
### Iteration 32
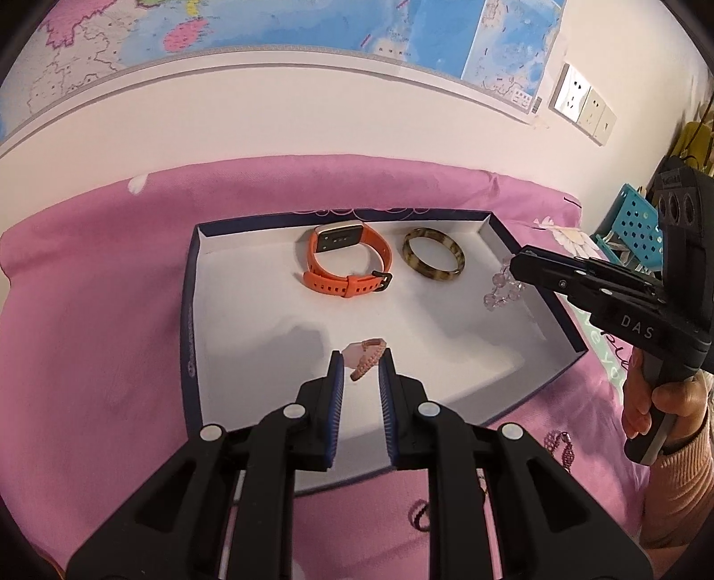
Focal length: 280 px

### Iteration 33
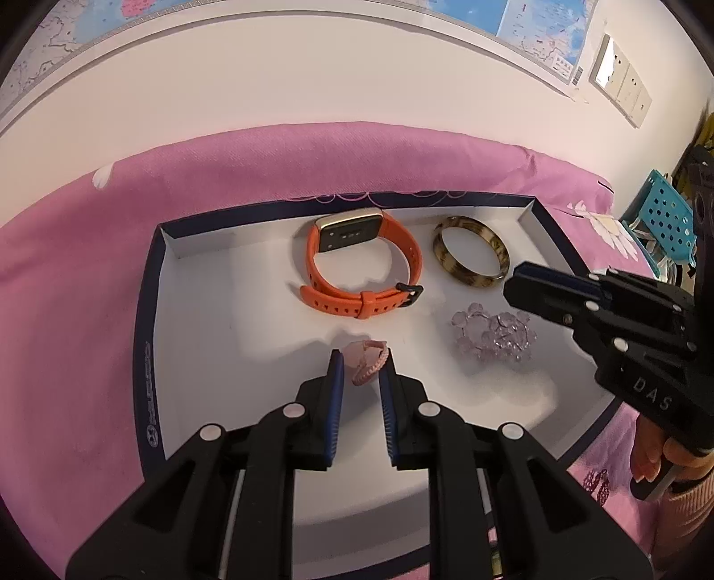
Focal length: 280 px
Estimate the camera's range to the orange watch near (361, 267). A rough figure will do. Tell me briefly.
16 cm, roughly.
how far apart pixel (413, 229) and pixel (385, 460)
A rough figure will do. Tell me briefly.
About 15 cm, straight-line.
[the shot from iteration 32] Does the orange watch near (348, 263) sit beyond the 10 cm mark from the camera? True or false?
True
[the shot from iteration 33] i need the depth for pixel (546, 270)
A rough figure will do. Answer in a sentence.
The camera is 12 cm from pixel (546, 270).
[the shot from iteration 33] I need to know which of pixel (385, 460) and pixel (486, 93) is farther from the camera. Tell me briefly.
Pixel (486, 93), by depth.
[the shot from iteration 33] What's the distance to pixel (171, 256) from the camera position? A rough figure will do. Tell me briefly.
14 cm, roughly.
